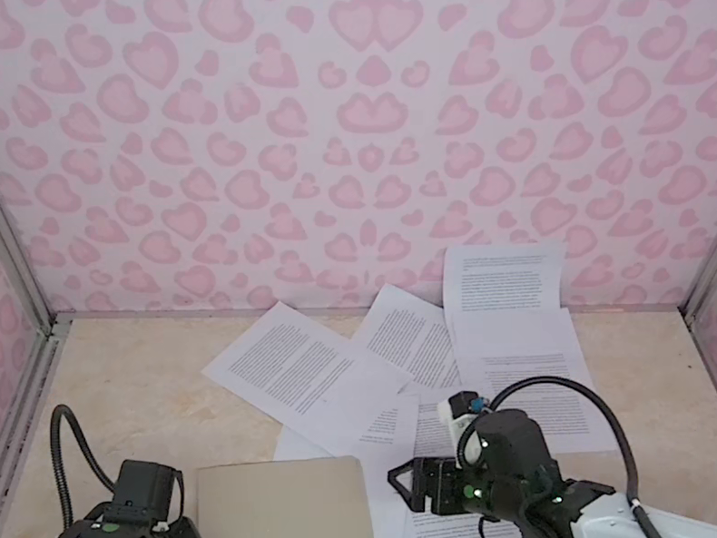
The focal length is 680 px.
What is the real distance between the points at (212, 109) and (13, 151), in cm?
31.7
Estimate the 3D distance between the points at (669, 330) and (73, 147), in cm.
104.3
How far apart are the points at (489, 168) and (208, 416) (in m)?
0.592
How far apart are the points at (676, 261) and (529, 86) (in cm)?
45.1
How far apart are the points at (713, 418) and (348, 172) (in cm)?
69.9
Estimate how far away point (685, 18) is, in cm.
88.5
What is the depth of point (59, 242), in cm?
115.0
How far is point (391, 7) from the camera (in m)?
0.879
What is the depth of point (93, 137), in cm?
100.2
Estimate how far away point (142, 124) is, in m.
0.988
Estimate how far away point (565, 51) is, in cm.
92.0
